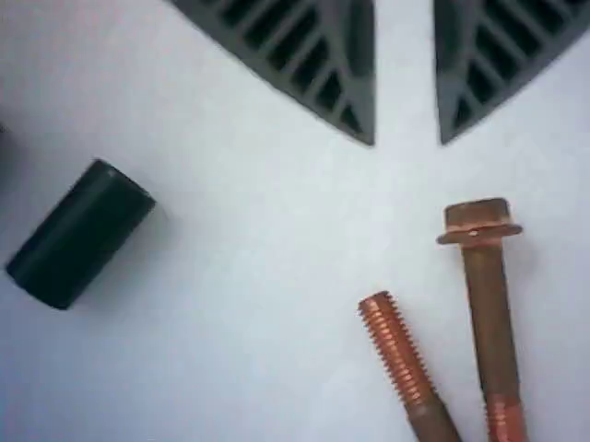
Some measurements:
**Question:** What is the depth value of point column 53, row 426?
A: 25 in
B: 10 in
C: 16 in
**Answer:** B

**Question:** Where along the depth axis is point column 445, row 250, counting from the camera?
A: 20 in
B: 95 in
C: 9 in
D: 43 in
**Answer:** C

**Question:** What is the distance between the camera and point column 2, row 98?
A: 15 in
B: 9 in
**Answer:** B

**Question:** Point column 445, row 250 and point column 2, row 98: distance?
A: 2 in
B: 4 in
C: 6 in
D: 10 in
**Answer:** D

